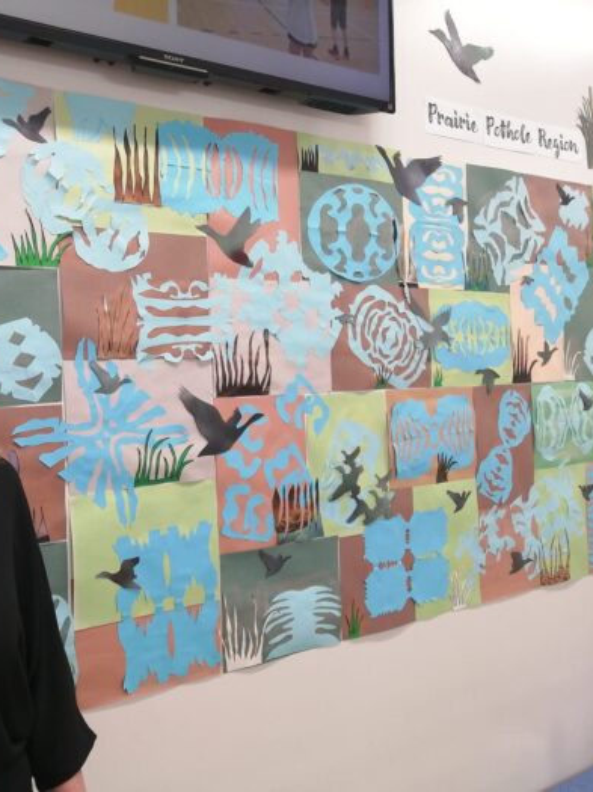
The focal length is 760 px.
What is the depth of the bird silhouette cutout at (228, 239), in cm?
138.0
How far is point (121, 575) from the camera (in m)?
1.266
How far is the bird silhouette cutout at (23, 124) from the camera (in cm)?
119.0
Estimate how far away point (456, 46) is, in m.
1.691
